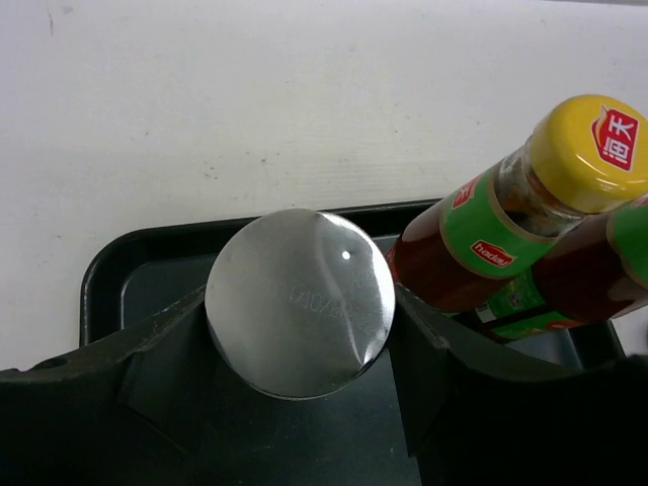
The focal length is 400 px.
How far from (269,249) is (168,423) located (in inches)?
2.12

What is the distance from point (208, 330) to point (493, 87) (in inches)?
14.17

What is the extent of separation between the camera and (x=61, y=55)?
0.317 m

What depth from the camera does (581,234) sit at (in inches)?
7.26

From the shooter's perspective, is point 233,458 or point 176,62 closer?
point 233,458

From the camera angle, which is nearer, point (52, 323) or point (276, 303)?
point (276, 303)

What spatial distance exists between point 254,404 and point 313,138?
8.06 inches

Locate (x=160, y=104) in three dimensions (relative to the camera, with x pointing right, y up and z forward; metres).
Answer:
(-0.125, 0.115, 0.313)

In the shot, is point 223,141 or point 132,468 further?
point 223,141

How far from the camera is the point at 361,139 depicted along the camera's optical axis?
32.6 cm

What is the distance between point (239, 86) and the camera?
1.080 ft

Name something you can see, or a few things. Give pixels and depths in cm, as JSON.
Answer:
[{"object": "silver lid", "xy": [293, 268], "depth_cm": 11.8}]

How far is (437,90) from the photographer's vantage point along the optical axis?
14.03 inches

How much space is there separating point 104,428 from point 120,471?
0.050 ft

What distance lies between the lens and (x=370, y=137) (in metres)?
0.328

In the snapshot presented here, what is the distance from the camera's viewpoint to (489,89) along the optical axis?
36.5 cm

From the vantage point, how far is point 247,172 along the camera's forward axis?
30.2cm

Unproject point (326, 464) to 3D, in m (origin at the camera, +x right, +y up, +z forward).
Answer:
(0.006, -0.131, 0.239)
